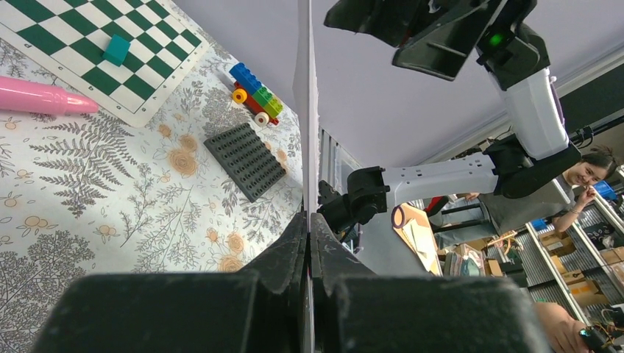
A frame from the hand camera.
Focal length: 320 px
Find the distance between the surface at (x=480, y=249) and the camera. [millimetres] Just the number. 3599
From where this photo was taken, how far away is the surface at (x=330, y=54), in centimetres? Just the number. 75.3
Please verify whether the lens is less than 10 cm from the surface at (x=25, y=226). nope
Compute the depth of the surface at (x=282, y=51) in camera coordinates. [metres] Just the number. 0.745
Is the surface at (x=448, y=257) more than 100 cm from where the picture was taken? yep
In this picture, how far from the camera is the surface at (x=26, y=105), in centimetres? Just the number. 32.5
